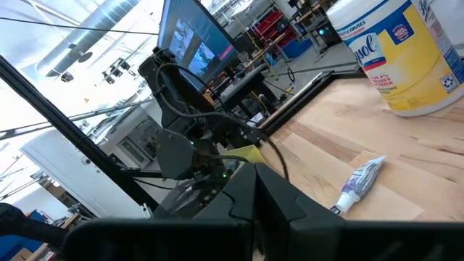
Operator: Sideways adjustment for the tube? (Unit: centimeters) Return JSON. Use signs: + is right.
Robot: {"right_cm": 16.5}
Operator: How much farther forward along the tool axis is the tube than the fingertips? (Unit: centimeters) Return JSON.
Robot: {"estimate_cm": 18.1}
Operator: In the gripper's own coordinates, how far up or down is the tube from its approach axis? (Unit: centimeters) Return JSON. Count down as positive.
Robot: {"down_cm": 12.2}
